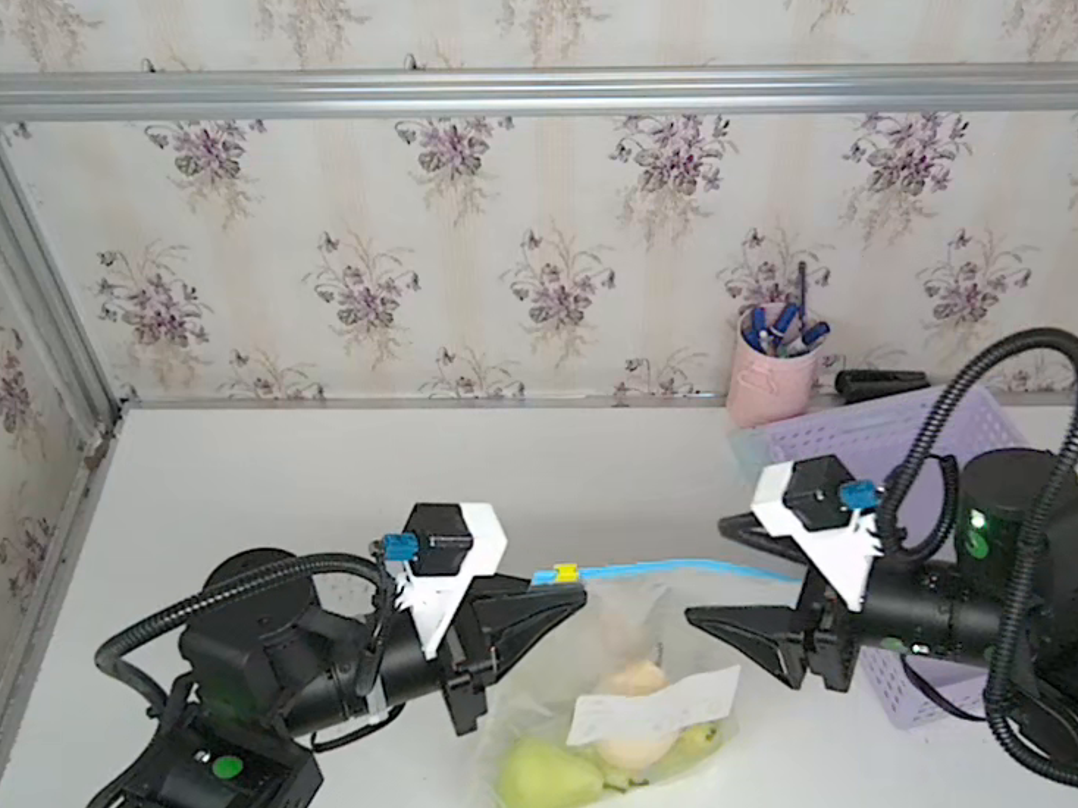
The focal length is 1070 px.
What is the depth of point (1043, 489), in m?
0.536
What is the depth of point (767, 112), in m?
1.031
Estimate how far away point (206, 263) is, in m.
1.124
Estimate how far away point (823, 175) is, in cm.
106.3
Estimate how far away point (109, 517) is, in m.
1.147
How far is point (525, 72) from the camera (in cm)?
98.0
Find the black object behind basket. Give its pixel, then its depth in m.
(852, 385), 1.249 m
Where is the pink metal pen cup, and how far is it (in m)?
(761, 387), 1.150 m
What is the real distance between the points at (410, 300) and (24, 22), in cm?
42.7
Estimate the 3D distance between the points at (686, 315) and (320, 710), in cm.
71.4
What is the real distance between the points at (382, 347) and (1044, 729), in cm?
86.9
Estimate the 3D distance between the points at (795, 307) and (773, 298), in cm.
2.8
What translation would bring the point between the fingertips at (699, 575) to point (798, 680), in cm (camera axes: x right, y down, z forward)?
5.1, 5.8, -5.3
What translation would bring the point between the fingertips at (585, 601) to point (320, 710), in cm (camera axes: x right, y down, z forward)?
-14.9, 5.6, -5.6
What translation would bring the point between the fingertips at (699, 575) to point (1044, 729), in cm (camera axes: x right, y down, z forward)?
15.7, 6.8, -14.0
